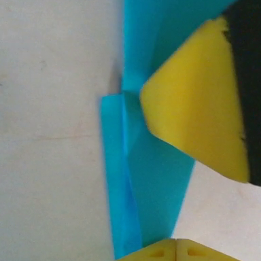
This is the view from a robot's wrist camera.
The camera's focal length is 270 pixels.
For the tool to point directly at the narrow folded strip at <120, 195>, does it move up or down in the camera picture?
up
Please tell me the depth of the narrow folded strip at <120, 195> as seen from the camera.
~8.9cm
lateral offset of the narrow folded strip at <120, 195> from the gripper fingers?
1.9cm left
